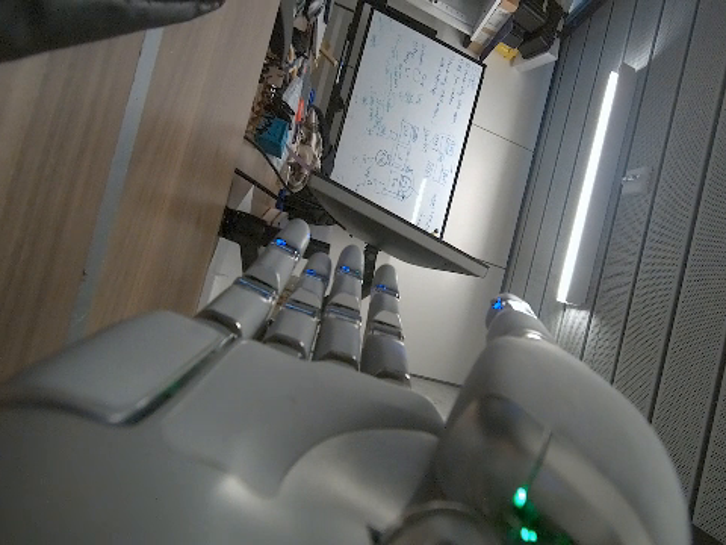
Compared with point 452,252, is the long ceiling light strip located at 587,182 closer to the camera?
No
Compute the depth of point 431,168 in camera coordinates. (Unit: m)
2.116
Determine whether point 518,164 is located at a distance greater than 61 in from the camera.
Yes
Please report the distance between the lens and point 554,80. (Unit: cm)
248.2
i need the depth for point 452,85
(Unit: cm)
212.7
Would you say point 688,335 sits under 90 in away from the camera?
Yes
